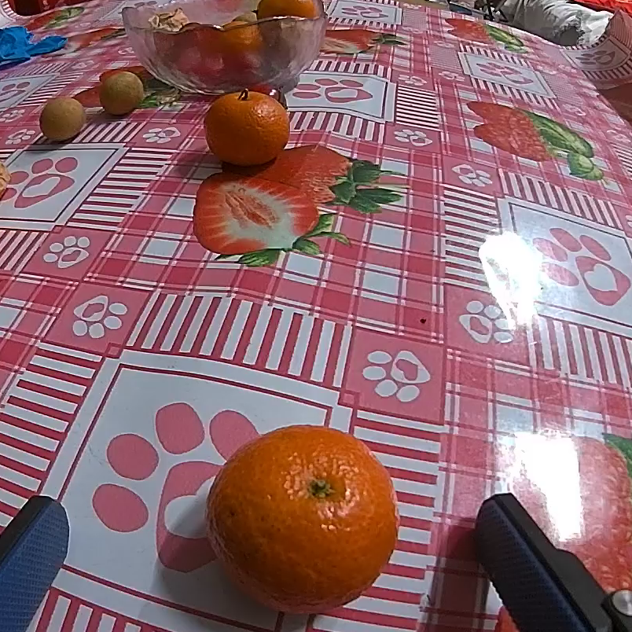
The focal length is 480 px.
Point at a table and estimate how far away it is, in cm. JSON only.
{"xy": [581, 268], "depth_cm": 16.8}
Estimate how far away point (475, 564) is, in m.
0.105
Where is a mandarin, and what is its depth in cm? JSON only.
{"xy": [303, 519], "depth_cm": 8.2}
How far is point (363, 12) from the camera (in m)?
0.392
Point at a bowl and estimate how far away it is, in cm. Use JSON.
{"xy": [223, 40], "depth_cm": 21.6}
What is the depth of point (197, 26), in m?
0.208
